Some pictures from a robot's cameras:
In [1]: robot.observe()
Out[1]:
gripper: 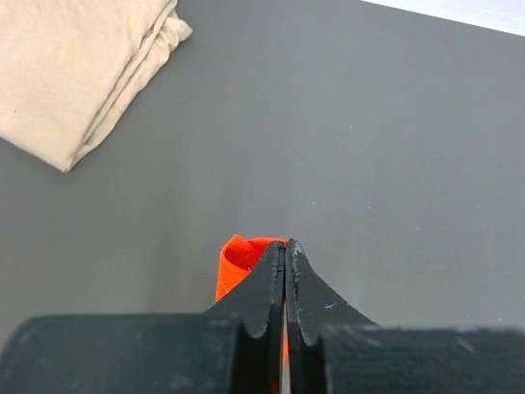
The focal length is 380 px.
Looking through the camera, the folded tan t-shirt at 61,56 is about 37 cm away.
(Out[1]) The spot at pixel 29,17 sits 38 cm from the camera.
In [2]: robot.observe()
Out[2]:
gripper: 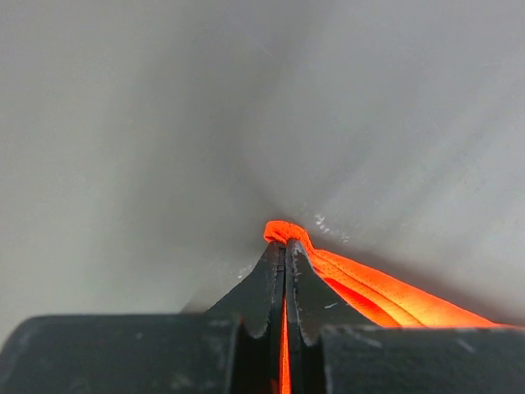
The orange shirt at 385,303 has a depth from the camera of 16 cm.
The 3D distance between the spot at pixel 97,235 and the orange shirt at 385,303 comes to 12 cm.
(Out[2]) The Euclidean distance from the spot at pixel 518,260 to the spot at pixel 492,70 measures 9 cm.
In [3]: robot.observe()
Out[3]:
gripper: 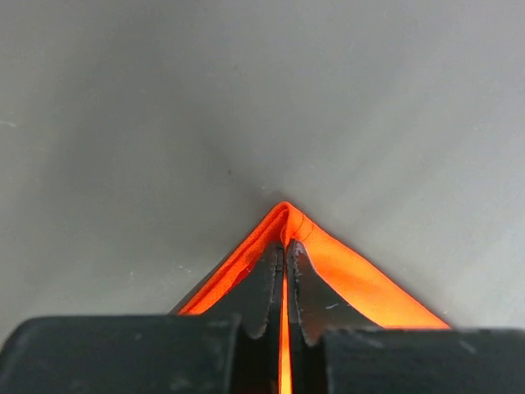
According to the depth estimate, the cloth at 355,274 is 17 cm from the camera.
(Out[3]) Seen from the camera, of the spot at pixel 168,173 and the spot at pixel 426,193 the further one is the spot at pixel 426,193.
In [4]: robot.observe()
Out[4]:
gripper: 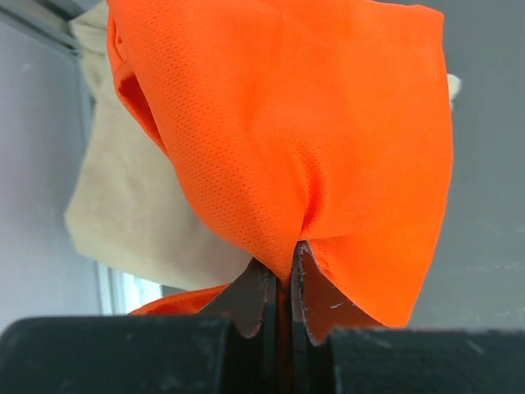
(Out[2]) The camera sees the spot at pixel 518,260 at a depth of 17 cm.
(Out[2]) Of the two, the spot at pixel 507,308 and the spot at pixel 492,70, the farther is the spot at pixel 507,308.
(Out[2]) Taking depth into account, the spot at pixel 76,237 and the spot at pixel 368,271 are 11 cm apart.
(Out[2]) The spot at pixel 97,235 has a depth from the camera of 14 cm.
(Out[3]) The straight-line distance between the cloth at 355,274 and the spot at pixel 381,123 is 7 cm.
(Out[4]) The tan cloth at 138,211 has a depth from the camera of 27 cm.
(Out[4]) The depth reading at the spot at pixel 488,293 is 26 cm.
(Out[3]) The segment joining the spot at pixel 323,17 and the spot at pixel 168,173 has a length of 7 cm.
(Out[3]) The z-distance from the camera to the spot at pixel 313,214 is 16 cm.
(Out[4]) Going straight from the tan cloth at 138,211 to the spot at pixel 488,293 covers 26 cm.
